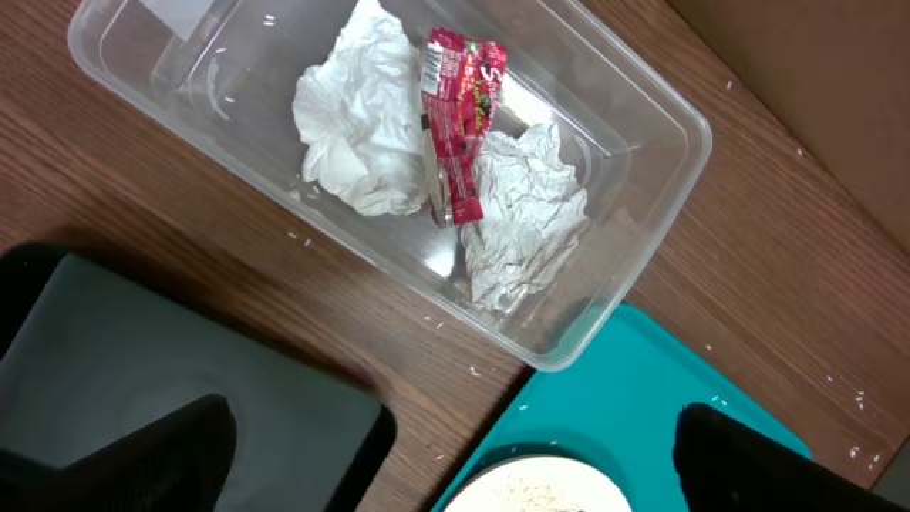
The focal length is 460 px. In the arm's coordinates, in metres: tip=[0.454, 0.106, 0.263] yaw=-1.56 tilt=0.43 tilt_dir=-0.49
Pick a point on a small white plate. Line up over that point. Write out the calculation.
Small white plate: at (538, 482)
Spot straight below the gripper: (380, 274)
Gap right in the image ≈ 0.131 m
Gap up in the image ≈ -0.179 m
Image right, in the arm's axes = (cos(yaw), sin(yaw)) = (cos(-1.56), sin(-1.56)) = (0.011, -1.000)
Image up, in the arm's axes = (-sin(yaw), cos(yaw)) = (1.000, 0.011)
Move = gap right × image right + gap up × image up = 0.131 × (0.011, -1.000) + (-0.179) × (1.000, 0.011) = (-0.178, -0.133) m
Goal = tip + move = (0.454, 0.106) + (-0.178, -0.133) = (0.276, -0.027) m
Length of the move = √((-0.178)² + (-0.133)²) = 0.222 m
Already lined up (within 0.02 m)? 0.222 ≥ 0.02, so no
